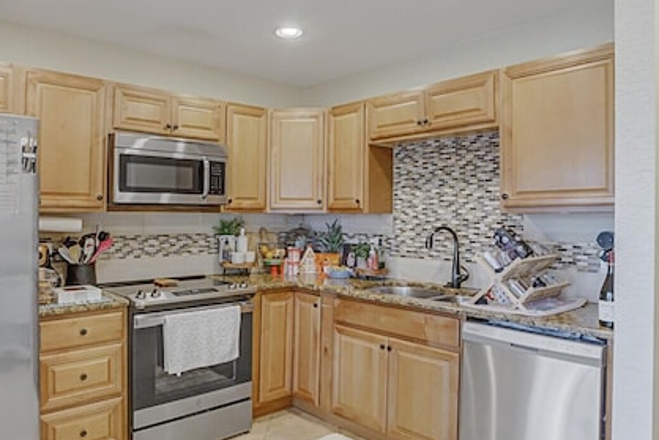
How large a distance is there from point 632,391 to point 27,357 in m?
2.38

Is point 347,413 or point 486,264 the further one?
point 347,413

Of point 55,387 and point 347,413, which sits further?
point 347,413

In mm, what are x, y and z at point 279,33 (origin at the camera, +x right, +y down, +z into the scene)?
(-305, -1128, 3066)

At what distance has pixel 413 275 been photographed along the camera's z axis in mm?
3587

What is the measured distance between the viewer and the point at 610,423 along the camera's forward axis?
2017 millimetres

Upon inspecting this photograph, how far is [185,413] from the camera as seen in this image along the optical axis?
2.81 meters

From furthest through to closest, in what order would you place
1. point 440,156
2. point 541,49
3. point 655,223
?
point 440,156 → point 541,49 → point 655,223

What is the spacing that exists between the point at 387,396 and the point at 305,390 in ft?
2.28

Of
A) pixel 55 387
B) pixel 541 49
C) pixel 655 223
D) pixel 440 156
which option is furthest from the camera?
pixel 440 156

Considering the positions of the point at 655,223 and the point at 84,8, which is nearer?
the point at 655,223

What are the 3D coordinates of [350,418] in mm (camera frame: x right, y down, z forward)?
(123, 1192, 3060)

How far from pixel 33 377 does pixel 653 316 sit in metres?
2.44

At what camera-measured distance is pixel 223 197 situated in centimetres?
339

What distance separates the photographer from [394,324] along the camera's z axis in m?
2.81

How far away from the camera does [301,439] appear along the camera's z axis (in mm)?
3041

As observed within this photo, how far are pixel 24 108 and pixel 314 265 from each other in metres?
2.15

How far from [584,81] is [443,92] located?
78 centimetres

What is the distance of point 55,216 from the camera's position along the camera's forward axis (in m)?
2.99

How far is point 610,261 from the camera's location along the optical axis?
2262 mm

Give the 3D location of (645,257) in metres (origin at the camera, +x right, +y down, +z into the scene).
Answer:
(1.09, 0.13, 1.80)

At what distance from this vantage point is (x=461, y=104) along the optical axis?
291 centimetres

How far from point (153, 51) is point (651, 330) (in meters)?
3.16
